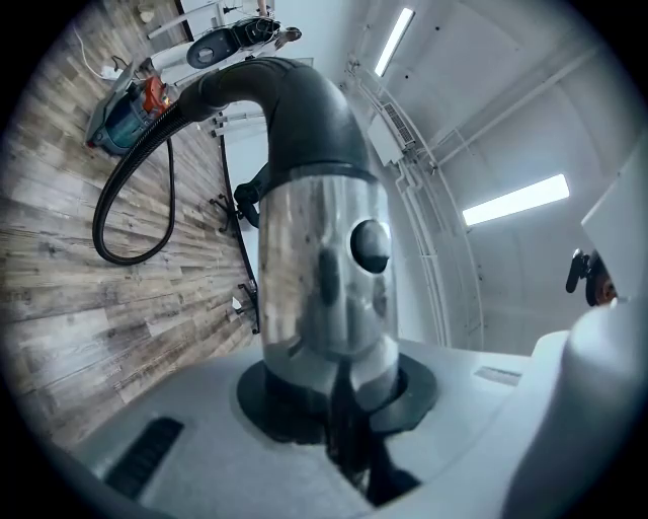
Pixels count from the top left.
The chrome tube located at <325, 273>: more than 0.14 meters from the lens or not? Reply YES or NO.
NO

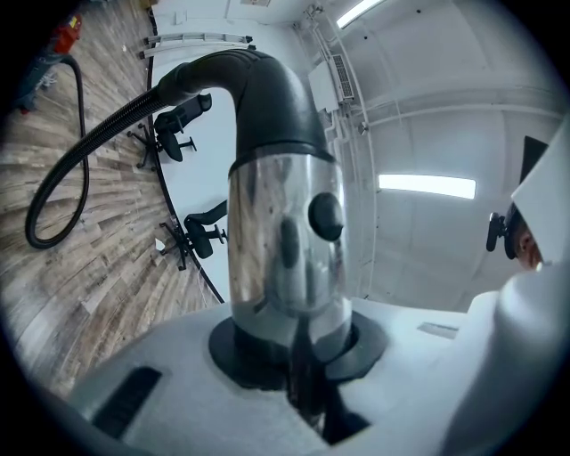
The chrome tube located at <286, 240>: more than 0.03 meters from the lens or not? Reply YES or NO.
YES

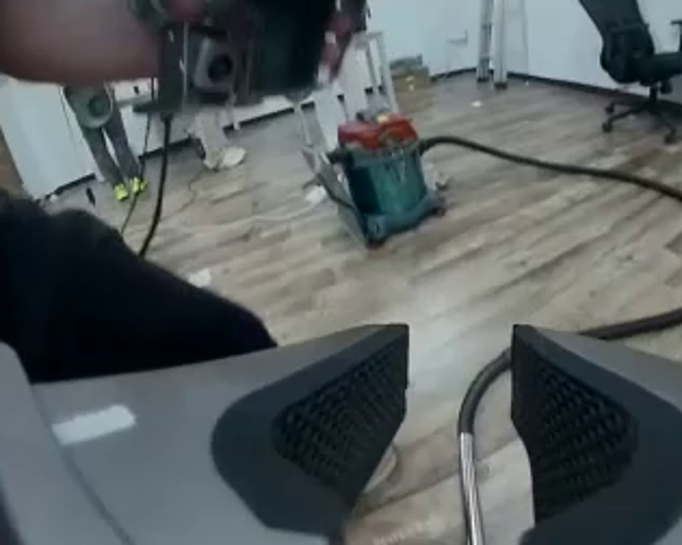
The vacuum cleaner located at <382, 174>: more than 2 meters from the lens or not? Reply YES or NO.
NO

